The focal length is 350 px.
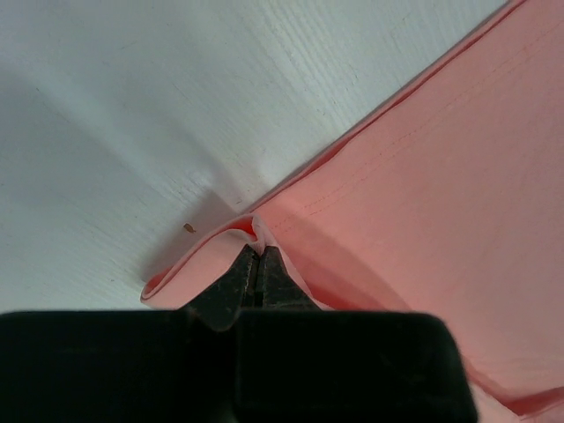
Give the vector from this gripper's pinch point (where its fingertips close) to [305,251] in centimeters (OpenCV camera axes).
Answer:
(2.3, 0.5, 5.7)

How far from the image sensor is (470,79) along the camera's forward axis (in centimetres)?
16.4

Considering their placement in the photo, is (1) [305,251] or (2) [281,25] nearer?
(2) [281,25]

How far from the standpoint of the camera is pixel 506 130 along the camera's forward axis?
185mm

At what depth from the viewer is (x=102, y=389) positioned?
0.030m

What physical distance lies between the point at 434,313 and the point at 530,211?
0.100 metres

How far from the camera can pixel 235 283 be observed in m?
0.099

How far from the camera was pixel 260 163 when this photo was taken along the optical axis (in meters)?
0.168

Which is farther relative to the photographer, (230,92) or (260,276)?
(230,92)

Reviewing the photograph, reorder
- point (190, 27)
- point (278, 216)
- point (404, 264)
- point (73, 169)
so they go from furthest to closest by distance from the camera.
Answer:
point (404, 264) → point (278, 216) → point (73, 169) → point (190, 27)

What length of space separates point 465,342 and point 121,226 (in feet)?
0.971

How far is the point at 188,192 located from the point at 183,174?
0.010 meters

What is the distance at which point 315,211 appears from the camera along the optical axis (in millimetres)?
191

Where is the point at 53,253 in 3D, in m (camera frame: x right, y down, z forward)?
(-0.113, 0.020, 0.175)

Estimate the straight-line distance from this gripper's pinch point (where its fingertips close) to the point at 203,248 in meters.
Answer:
0.046

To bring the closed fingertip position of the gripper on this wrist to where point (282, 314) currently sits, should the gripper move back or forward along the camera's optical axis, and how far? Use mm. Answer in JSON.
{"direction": "back", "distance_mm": 115}

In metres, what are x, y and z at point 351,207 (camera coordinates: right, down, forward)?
(0.042, -0.004, 0.193)

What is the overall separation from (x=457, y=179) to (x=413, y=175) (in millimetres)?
29

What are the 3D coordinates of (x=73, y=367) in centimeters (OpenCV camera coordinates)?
(-1.9, 1.4, 3.1)

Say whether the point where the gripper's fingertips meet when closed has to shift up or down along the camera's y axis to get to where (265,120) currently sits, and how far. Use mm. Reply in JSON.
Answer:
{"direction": "up", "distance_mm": 60}

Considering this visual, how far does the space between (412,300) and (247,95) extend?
19.2cm

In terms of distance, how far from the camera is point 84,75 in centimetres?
13.3

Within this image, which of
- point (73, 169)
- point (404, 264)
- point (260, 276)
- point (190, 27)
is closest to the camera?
point (260, 276)

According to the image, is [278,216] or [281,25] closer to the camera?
[281,25]

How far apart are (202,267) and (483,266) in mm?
199

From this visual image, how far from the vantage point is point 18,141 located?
0.142m

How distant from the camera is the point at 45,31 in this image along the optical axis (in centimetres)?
12.3
